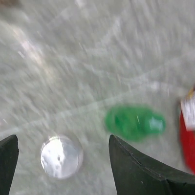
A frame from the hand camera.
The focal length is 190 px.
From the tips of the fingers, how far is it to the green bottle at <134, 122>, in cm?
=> 28.1 centimeters
